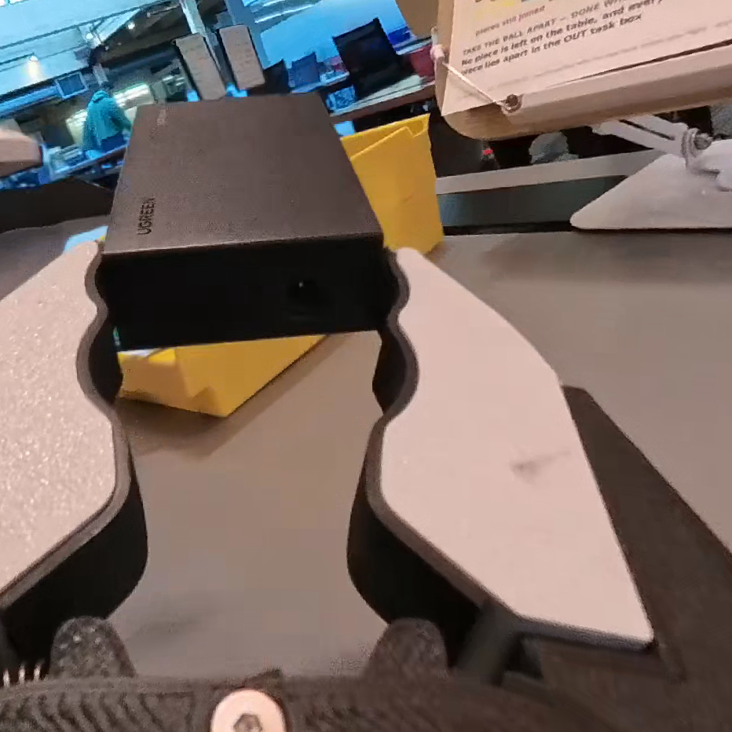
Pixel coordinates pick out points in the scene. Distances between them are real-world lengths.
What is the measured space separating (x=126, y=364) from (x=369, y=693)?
343mm

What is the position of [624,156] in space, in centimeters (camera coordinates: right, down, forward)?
(21.9, -19.0, 59.1)

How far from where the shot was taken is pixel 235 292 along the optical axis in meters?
0.117

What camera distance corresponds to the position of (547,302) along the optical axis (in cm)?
38.4

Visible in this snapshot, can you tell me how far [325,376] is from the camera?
0.383 meters

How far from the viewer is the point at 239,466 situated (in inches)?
12.60

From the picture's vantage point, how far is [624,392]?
291mm

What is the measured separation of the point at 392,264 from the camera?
119 millimetres

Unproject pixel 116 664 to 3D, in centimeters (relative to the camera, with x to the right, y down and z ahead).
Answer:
(-2.3, 2.7, 5.8)

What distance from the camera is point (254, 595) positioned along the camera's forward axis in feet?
0.790

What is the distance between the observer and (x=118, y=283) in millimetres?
111

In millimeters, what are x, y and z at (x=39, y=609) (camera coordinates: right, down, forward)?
(-34, 25, 63)

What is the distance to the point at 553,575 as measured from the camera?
0.074 meters
